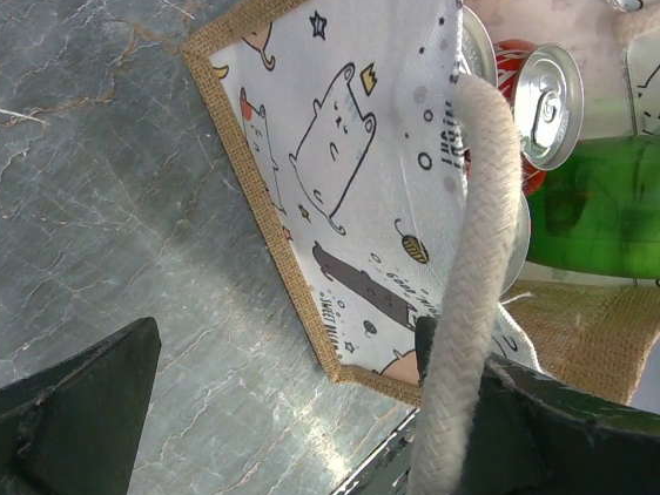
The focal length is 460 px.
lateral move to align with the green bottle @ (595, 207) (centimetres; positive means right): +15
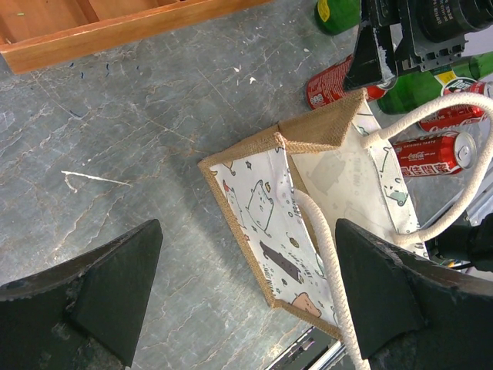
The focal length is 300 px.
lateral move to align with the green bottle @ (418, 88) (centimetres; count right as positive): +26
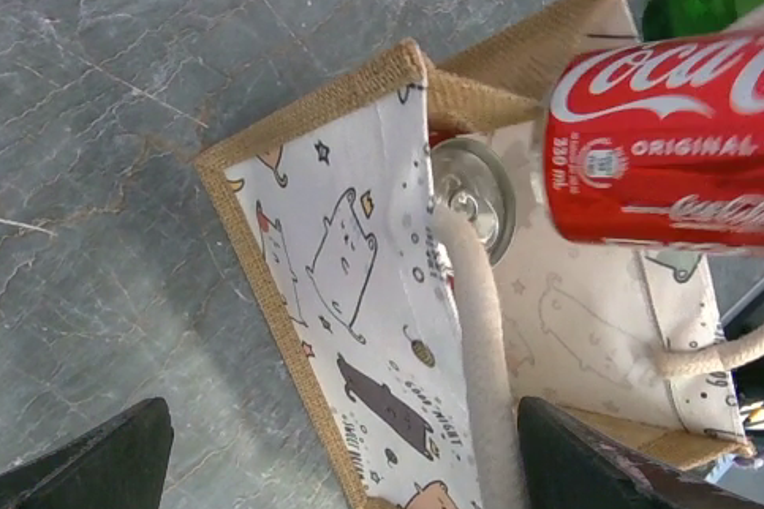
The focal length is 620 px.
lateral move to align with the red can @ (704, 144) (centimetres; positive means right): +10
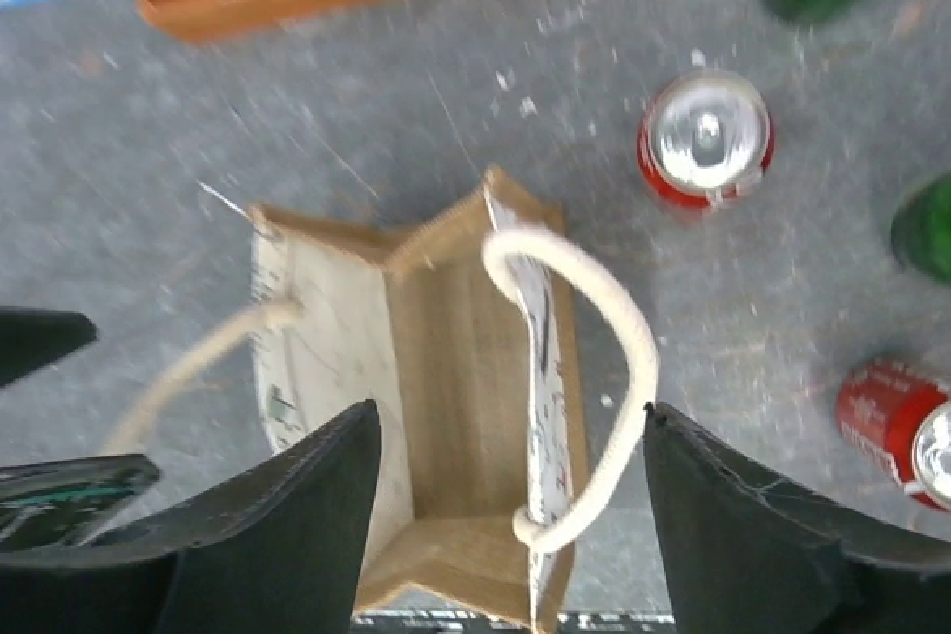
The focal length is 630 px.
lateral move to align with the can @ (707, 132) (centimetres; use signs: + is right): +9
